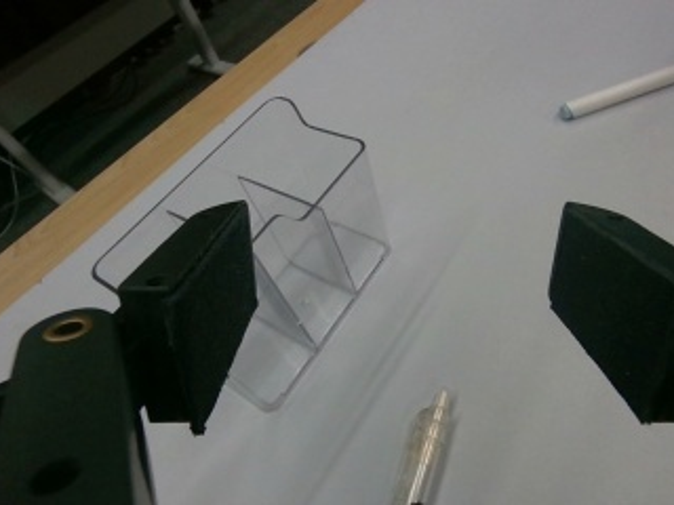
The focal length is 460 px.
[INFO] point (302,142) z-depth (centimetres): 26.0
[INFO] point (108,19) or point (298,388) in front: point (298,388)
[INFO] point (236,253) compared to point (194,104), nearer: point (236,253)
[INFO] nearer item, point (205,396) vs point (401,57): point (205,396)
